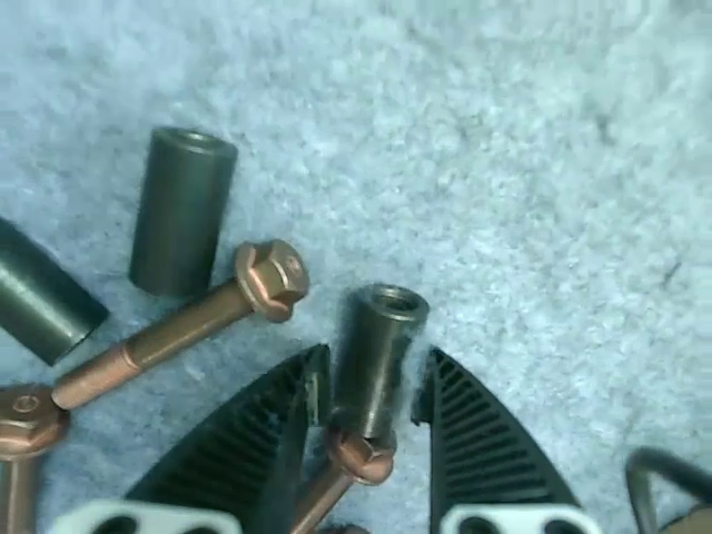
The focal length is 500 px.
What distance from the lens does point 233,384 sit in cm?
13.7

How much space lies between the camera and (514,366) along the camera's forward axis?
0.14 meters

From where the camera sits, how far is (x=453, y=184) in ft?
0.39

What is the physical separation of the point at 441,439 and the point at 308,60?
8.4 centimetres

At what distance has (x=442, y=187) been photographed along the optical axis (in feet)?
0.39

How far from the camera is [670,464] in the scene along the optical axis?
0.479ft

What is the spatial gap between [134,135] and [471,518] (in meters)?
0.10

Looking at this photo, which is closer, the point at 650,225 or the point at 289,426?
the point at 289,426

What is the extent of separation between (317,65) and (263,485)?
0.09m

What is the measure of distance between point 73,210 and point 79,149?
0.049 feet

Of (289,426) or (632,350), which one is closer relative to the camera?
(289,426)

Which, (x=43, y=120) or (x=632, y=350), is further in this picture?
(x=632, y=350)

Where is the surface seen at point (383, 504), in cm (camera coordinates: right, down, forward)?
(0.4, 7.1, 15.1)

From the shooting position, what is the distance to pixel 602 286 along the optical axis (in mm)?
128

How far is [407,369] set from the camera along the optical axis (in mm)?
135

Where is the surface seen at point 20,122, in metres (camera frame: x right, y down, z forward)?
(-0.079, -0.033, 0.113)

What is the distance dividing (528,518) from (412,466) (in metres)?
0.08

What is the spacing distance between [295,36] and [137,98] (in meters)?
0.04

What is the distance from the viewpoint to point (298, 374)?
0.374 feet

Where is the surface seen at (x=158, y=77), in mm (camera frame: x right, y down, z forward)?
(-46, -42, 111)

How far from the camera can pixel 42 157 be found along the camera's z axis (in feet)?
0.38
